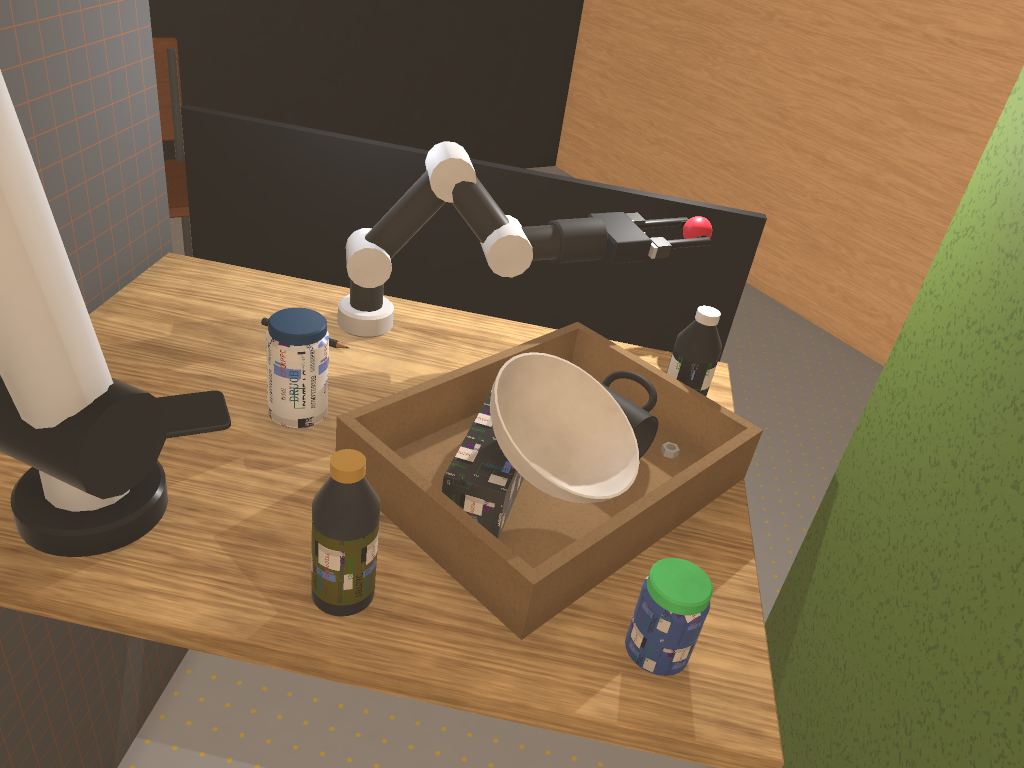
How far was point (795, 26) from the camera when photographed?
10.616 ft

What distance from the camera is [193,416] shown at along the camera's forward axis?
0.951 metres

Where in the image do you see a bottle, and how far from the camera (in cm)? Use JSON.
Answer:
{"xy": [345, 537], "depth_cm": 69.8}

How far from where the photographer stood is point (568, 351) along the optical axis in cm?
113.1

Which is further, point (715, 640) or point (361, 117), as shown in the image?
point (361, 117)

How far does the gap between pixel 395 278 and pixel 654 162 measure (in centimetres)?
295.0

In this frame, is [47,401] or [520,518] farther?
[520,518]

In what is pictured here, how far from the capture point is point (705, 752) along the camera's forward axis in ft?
2.299

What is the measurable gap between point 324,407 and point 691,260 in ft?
2.091

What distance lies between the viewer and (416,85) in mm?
3969

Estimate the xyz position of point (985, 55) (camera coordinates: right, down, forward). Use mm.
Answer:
(1558, -1081, 2677)

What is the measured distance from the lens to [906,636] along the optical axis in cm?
99.2

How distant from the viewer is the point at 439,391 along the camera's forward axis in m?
0.966

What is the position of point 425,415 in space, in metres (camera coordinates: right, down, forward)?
(-0.103, 0.038, 0.969)

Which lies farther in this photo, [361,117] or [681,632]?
[361,117]

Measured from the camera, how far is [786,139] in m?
3.376

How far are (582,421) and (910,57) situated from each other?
2.647 metres

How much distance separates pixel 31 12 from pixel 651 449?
870mm
